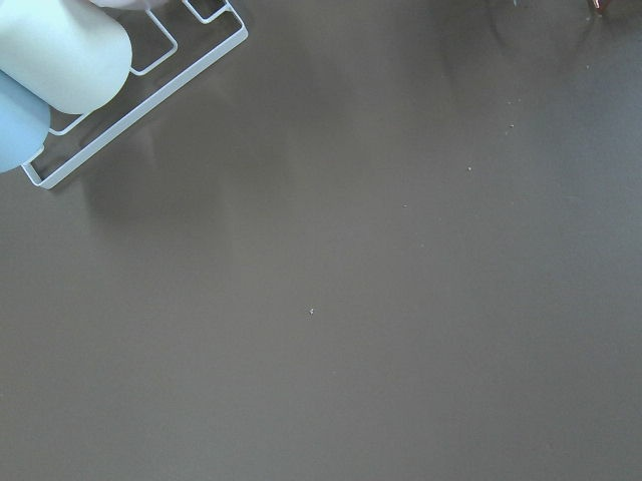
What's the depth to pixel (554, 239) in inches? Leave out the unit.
14.4

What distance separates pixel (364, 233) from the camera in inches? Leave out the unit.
15.0

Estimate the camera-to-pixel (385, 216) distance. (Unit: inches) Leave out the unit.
15.0

